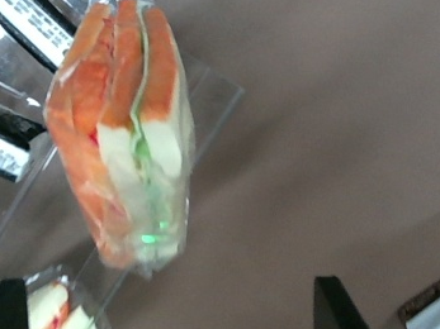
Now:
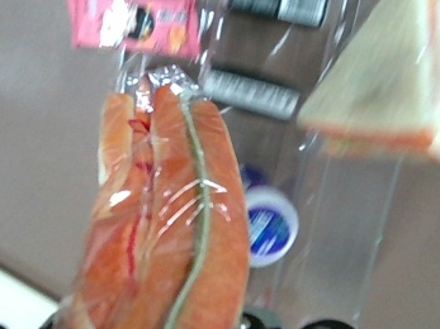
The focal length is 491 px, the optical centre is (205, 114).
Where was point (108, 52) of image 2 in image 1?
out of view
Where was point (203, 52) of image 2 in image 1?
out of view
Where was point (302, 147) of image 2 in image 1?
out of view
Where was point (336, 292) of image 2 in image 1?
out of view
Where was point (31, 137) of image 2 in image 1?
out of view
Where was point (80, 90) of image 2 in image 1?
out of view
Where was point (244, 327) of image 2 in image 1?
on the gripper
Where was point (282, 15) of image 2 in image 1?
out of view
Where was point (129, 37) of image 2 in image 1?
out of view
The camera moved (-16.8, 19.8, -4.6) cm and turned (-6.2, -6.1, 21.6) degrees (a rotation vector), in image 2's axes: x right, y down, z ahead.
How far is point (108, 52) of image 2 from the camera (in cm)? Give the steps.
Same point in image 1: out of view, so can't triangulate
Depth: about 50.0 cm
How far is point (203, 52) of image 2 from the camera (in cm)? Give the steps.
Same point in image 1: out of view, so can't triangulate
Depth: about 49.1 cm
